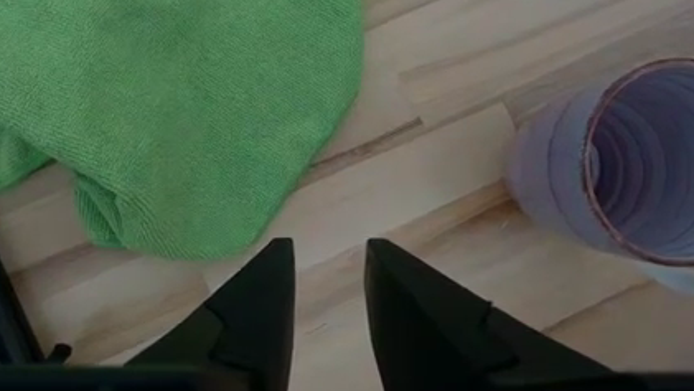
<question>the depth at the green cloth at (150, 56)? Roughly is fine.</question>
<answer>Around 272 mm</answer>
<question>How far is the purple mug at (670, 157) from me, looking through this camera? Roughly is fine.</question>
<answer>Around 287 mm</answer>
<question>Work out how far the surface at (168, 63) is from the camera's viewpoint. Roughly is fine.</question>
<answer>Around 283 mm</answer>
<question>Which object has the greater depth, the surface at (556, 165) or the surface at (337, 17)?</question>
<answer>The surface at (337, 17)</answer>
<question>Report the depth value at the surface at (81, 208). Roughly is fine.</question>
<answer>Around 286 mm</answer>
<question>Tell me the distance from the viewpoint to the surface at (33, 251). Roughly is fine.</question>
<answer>Around 289 mm</answer>
